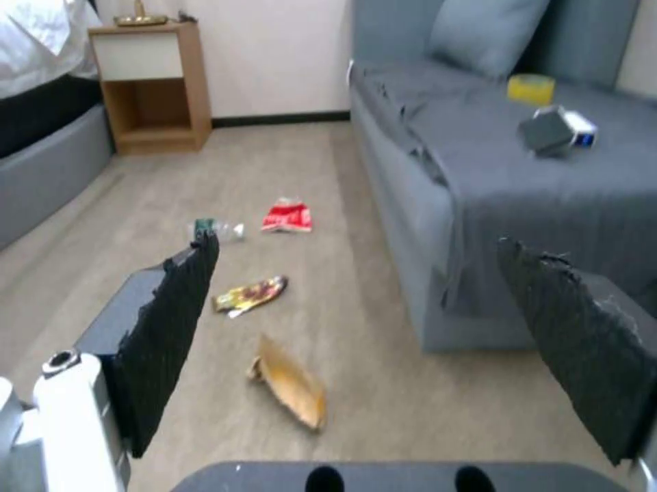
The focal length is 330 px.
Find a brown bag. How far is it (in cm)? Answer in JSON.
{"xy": [288, 390], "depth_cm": 65.1}
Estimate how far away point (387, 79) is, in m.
1.198
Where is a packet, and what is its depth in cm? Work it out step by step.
Pixel: (288, 216)
Edge pixels: (266, 214), (311, 215)
Apparent span = √((311 − 266)² + (215 − 214)²) = 45 px
Physical span ≈ 15.5 cm
Depth = focal length × physical span / apparent span = 330 × 15.5 / 45 = 113.7 cm
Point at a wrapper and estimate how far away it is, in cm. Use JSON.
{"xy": [249, 296], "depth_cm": 87.7}
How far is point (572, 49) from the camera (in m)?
1.092
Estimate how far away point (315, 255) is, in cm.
103.1
